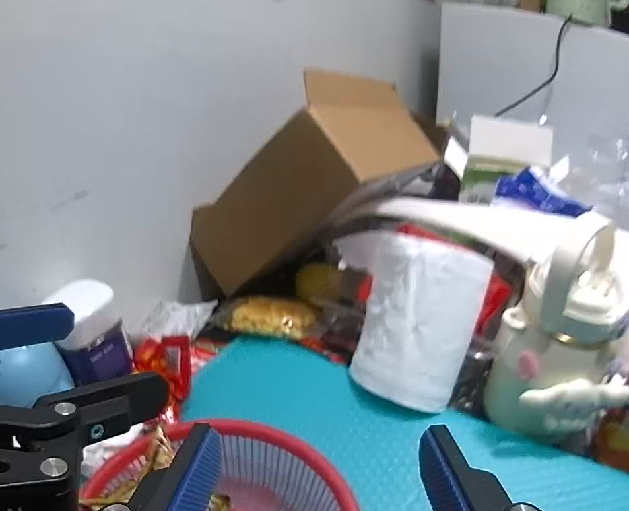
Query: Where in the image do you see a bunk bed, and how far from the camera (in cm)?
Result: I can't find the bunk bed in this picture.
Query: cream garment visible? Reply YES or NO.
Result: NO
